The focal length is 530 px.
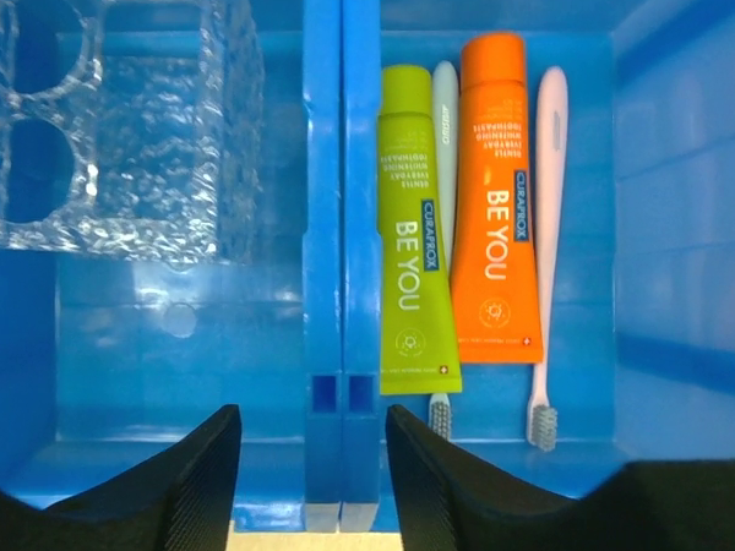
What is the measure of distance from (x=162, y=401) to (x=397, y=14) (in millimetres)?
215

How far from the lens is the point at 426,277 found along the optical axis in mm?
244

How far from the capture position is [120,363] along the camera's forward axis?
254 millimetres

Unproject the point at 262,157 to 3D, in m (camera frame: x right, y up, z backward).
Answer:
(-0.052, 0.058, -0.258)

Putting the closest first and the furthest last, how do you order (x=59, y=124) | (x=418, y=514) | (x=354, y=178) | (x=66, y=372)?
(x=418, y=514), (x=354, y=178), (x=59, y=124), (x=66, y=372)

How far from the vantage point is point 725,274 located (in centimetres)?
20.3

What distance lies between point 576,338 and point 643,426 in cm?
4.8

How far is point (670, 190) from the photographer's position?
0.232m

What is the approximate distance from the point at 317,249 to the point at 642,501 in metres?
0.121

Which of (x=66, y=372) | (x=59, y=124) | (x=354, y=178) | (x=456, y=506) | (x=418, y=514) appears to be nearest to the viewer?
(x=456, y=506)

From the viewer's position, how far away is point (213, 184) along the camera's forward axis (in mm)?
180

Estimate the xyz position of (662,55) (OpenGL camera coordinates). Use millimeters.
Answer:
(124, 93, -236)

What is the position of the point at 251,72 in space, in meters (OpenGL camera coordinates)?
(-0.050, 0.086, -0.223)

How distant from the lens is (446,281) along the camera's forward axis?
0.248 metres

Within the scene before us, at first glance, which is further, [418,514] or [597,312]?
[597,312]

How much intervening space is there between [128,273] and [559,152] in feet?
0.715

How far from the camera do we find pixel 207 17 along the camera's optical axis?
0.179 meters

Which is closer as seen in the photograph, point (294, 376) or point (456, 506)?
point (456, 506)

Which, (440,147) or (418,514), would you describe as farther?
(440,147)

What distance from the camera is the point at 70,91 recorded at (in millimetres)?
176

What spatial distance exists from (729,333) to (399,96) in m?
0.160

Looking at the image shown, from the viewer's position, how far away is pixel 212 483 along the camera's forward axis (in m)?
0.098

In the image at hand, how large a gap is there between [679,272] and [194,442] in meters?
0.206
